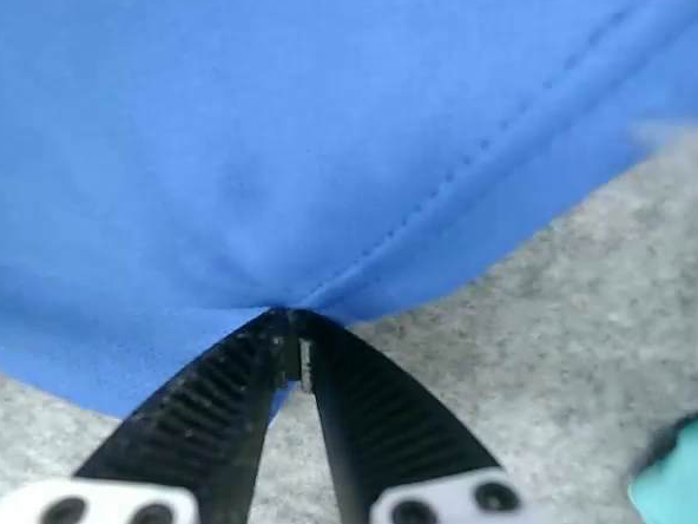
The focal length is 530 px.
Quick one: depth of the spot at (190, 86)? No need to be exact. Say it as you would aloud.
ten centimetres
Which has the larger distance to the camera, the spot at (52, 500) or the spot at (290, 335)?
the spot at (290, 335)
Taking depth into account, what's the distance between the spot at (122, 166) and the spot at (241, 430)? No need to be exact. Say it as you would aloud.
six centimetres
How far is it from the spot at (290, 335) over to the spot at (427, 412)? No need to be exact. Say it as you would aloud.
four centimetres
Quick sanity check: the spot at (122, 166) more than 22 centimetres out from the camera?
no
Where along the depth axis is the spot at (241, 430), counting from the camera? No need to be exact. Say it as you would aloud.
nine centimetres
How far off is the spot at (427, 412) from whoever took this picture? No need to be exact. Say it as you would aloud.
ten centimetres
